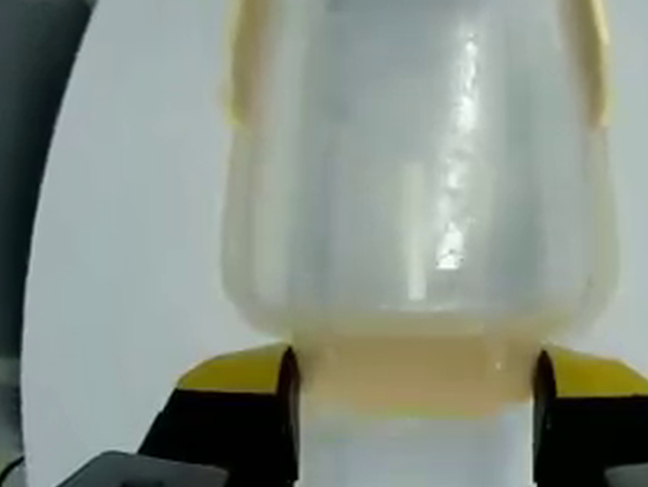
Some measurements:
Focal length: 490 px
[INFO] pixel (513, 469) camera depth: 0.211 metres
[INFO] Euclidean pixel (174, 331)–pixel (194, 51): 0.162 metres
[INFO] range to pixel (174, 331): 0.249 metres
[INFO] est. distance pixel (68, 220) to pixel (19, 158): 0.077 metres
